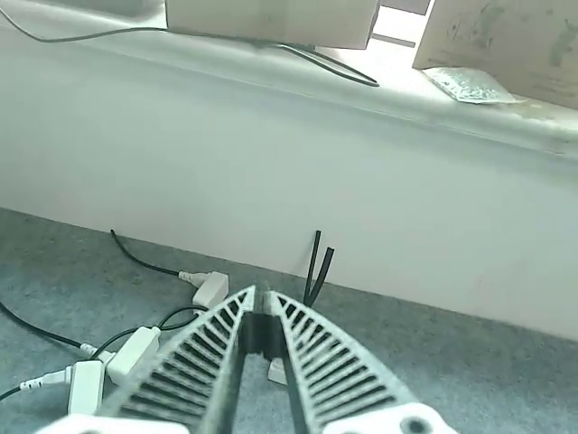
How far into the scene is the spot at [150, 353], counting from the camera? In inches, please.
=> 15.2 in
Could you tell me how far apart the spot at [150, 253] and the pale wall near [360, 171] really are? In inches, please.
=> 11.1 in
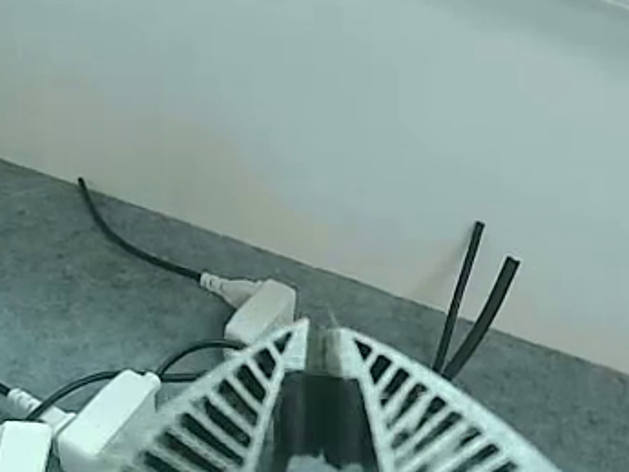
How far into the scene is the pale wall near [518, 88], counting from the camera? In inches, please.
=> 16.8 in
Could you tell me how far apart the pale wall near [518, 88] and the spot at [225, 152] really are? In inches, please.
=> 7.4 in
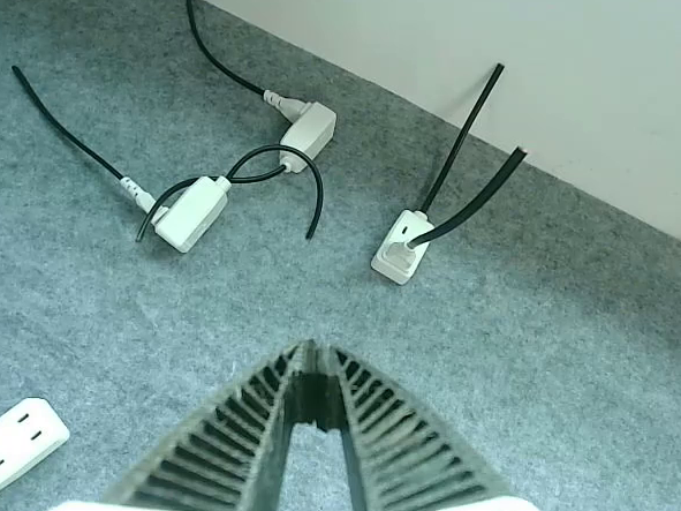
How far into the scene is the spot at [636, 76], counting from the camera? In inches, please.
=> 13.2 in
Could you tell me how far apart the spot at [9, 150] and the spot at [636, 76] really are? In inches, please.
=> 17.0 in
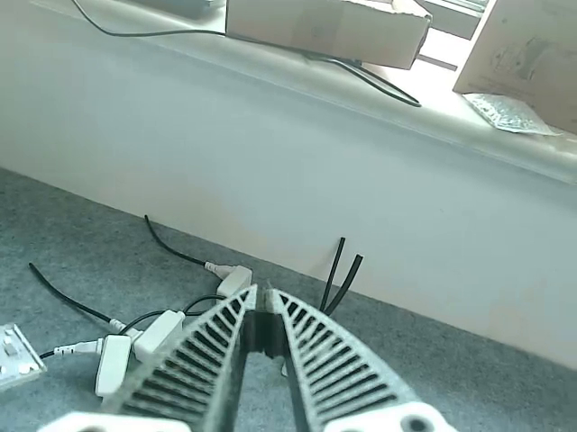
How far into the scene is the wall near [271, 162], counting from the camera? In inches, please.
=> 18.1 in
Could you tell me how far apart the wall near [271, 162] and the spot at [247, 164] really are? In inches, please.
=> 1.2 in
